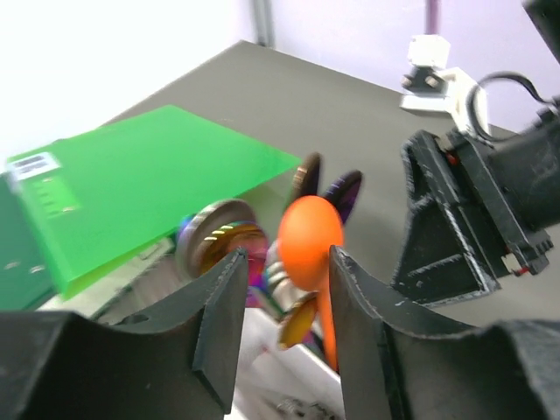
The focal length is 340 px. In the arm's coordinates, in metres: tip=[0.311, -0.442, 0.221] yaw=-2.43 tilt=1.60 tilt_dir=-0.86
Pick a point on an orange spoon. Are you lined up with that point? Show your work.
Orange spoon: pixel (311, 241)
Where the gripper would land if it went straight down: (286, 254)
Offset right in the image ≈ 0.011 m
Offset up in the image ≈ 0.001 m
Image right, in the arm's axes = (cos(yaw), sin(yaw)) = (cos(-2.43), sin(-2.43)) = (-0.757, -0.653)
Image up, in the arm's axes = (-sin(yaw), cos(yaw)) = (0.653, -0.757)
Move = offset right · image right + offset up · image up = 0.011 · (-0.757, -0.653) + 0.001 · (0.653, -0.757) = (-0.008, -0.008) m
New position = tip + move = (0.311, -0.442) + (-0.008, -0.008) = (0.303, -0.450) m
Length of the move = √((-0.008)² + (-0.008)²) = 0.011 m
Lined up (within 0.02 m)? 0.011 < 0.02, so yes
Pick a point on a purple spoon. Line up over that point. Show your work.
Purple spoon: pixel (346, 188)
Where the gripper would land if it went straight down: (286, 254)
Offset right in the image ≈ 0.030 m
Offset up in the image ≈ 0.041 m
Image right, in the arm's axes = (cos(yaw), sin(yaw)) = (cos(-2.43), sin(-2.43)) = (-0.757, -0.653)
Image up, in the arm's axes = (-sin(yaw), cos(yaw)) = (0.653, -0.757)
Move = offset right · image right + offset up · image up = 0.030 · (-0.757, -0.653) + 0.041 · (0.653, -0.757) = (0.004, -0.051) m
New position = tip + move = (0.311, -0.442) + (0.004, -0.051) = (0.315, -0.493) m
Length of the move = √(0.004² + (-0.051)²) = 0.051 m
Lined up already (within 0.02 m)? 0.051 ≥ 0.02, so no
